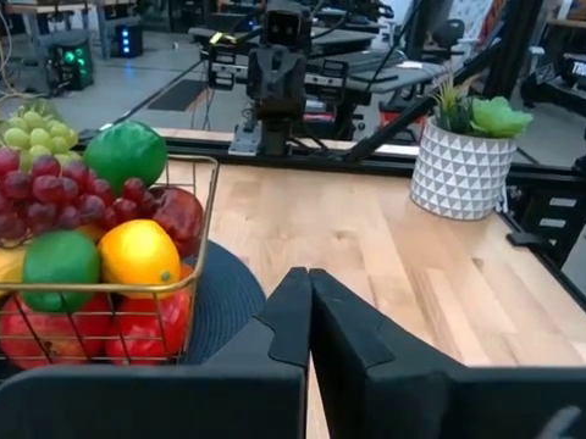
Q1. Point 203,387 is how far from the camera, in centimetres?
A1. around 3.4 cm

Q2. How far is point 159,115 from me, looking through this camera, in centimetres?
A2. around 358.1 cm

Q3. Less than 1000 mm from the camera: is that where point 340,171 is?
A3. yep

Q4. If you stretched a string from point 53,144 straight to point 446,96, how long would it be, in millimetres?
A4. around 515 mm

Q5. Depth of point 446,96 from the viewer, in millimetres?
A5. around 588 mm

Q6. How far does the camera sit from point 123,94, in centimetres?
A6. around 414.2 cm

